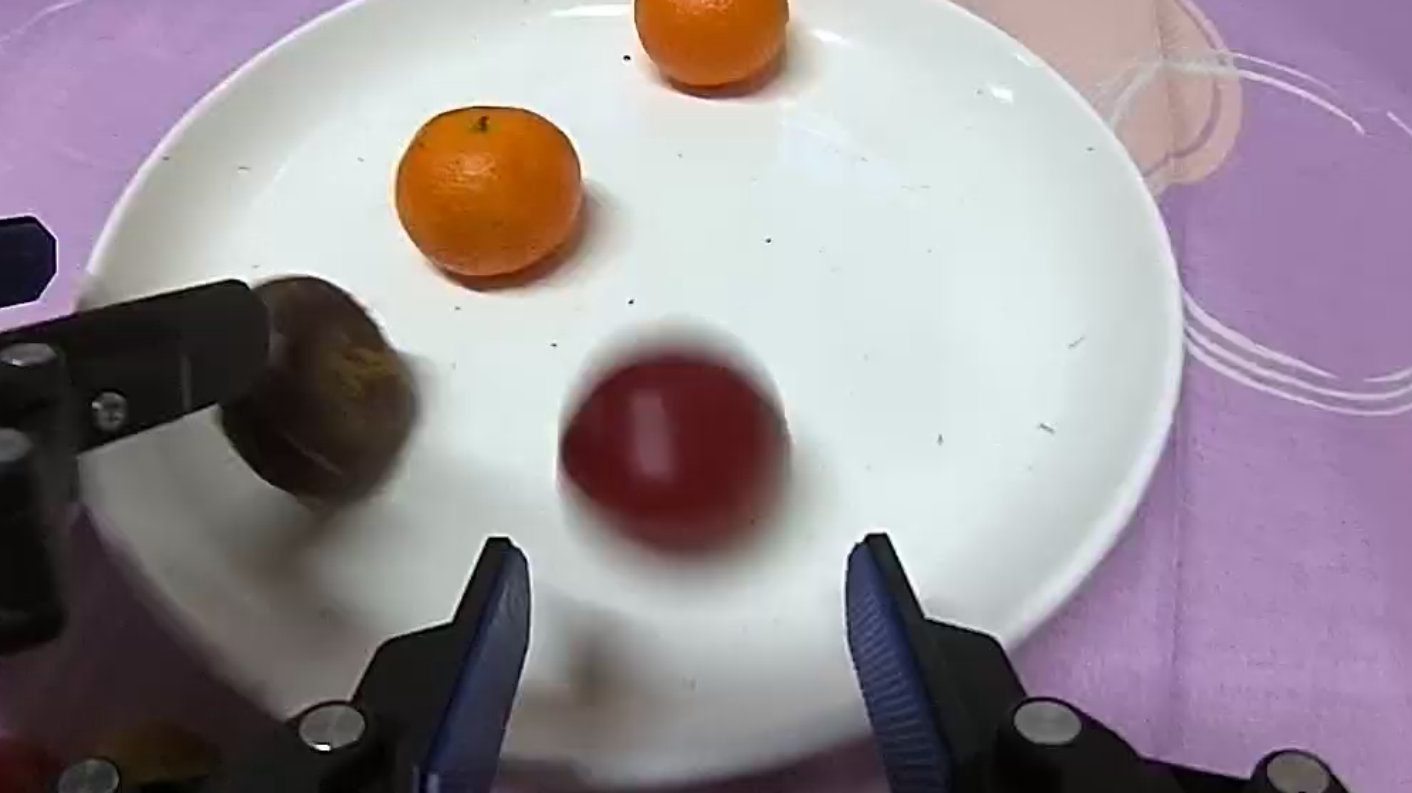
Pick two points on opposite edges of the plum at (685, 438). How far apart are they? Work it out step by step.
Real size ≈ 3.5 cm
Edge pixels: (617, 529), (740, 368)
Size in the image = √((740 - 617)² + (529 - 368)²) = 203 px
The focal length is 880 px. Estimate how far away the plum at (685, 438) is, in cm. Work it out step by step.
Distance = focal length · real size / size in the image = 880 · 3.5 / 203 = 15.2 cm
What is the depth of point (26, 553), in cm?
6.6
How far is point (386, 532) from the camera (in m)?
0.164
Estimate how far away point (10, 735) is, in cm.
13.2
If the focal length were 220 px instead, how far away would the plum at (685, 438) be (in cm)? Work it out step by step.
Distance = focal length · real size / size in the image = 220 · 3.5 / 203 = 3.8 cm
